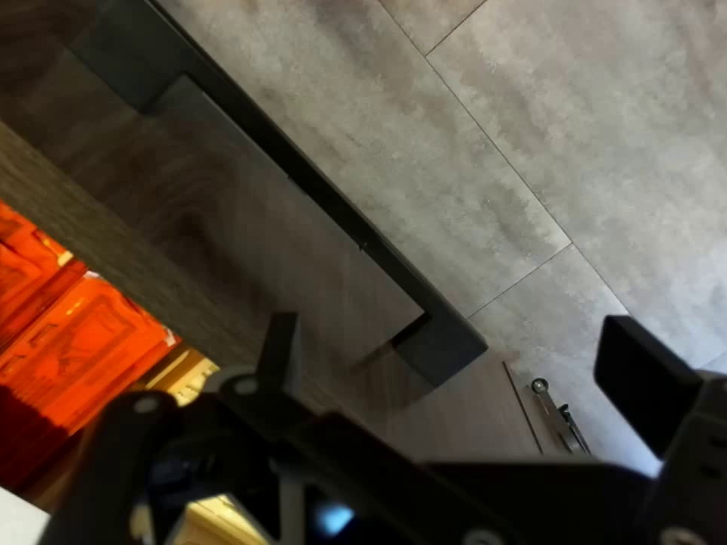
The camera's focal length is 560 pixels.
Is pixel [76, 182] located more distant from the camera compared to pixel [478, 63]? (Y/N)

N

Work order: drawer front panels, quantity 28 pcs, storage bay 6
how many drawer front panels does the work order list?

The work order lists 28 pcs.

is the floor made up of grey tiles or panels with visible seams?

Yes, the grey floor has thin seams between its panels.

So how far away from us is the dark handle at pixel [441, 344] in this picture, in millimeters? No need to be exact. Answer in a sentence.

From the look of it, the dark handle at pixel [441, 344] is 277 millimeters from the camera.

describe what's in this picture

A tilted view past black gripper parts shows a dark wood-look drawer or cabinet front with a black edge, bright orange-red packages inside at the left, and a grey tiled floor.

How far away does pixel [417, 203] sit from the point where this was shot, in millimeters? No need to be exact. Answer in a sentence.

The camera is separated from pixel [417, 203] by 1088 millimeters.

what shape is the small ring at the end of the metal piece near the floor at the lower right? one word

Round

